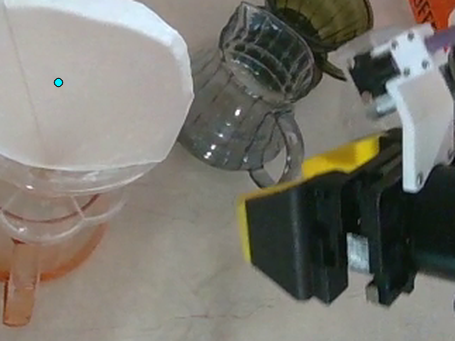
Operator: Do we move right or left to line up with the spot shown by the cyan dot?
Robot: Left
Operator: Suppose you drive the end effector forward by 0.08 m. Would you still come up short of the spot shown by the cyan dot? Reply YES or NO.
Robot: YES
